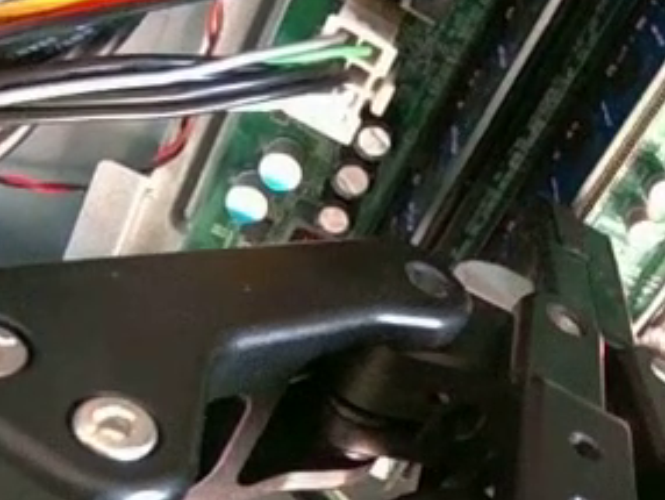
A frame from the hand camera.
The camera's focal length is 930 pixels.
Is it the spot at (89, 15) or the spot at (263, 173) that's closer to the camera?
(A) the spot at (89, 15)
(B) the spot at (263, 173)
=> A
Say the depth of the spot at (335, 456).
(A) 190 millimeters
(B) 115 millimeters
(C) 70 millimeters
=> B
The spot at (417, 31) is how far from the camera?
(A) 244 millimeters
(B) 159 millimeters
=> B
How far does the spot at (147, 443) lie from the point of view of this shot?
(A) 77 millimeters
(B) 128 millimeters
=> A
